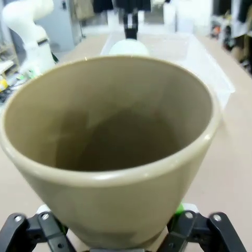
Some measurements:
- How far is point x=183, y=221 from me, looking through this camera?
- 3.5 inches
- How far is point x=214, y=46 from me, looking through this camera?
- 25.0 inches
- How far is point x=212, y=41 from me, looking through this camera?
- 27.2 inches
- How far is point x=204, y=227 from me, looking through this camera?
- 3.3 inches
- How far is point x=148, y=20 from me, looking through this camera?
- 136.8 inches
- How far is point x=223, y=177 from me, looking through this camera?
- 8.5 inches
